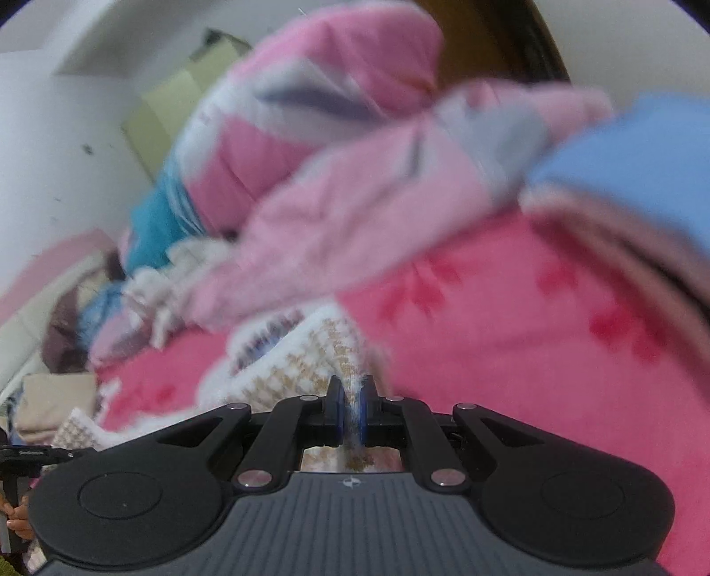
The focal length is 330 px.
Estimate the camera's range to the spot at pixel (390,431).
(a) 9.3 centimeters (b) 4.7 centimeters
(a)
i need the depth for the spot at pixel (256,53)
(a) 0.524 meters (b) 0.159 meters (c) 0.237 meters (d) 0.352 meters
(a)
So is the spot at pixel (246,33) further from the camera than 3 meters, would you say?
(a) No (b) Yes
(a)
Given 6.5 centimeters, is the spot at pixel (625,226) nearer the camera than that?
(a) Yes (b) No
(b)
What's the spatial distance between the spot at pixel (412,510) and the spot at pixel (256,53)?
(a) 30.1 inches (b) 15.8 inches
(a)
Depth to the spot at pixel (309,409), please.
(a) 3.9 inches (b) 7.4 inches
(a)
